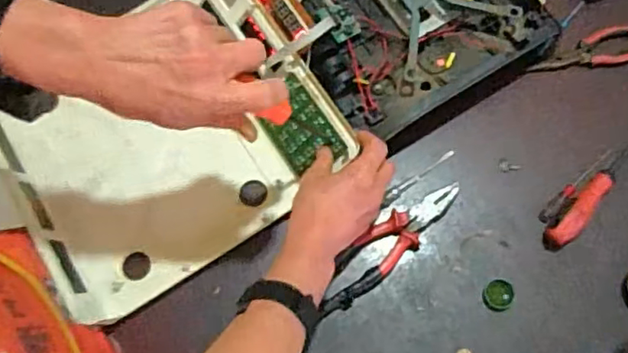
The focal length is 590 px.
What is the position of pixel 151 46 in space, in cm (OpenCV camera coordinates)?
(-11.1, -9.0, 41.2)

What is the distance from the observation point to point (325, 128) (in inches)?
25.72

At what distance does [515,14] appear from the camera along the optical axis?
26.98 inches

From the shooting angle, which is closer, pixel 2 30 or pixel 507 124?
pixel 2 30

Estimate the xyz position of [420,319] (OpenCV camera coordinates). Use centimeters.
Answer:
(11.5, 15.3, 63.4)

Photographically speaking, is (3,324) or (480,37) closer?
(3,324)

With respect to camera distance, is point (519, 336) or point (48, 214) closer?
point (519, 336)

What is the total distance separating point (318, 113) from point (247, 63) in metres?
0.218

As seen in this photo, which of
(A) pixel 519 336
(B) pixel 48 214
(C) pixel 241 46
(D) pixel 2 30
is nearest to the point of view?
(D) pixel 2 30

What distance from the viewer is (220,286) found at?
2.148 feet

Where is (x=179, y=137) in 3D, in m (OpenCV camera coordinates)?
(-0.156, -0.046, 0.700)

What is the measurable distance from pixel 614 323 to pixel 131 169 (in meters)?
0.560

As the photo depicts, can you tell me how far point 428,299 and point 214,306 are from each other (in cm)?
23.3

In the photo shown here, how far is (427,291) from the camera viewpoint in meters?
0.643

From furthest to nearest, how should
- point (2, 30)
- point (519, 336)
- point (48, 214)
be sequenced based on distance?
point (48, 214) > point (519, 336) > point (2, 30)

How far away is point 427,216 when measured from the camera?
65.5 centimetres

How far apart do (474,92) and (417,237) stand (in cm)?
19.7

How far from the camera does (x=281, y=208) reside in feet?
2.194

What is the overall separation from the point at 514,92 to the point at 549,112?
0.048 metres

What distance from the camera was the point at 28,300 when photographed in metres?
0.530

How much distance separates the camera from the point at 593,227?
0.652 meters

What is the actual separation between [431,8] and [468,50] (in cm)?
7.4

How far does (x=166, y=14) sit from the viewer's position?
421mm
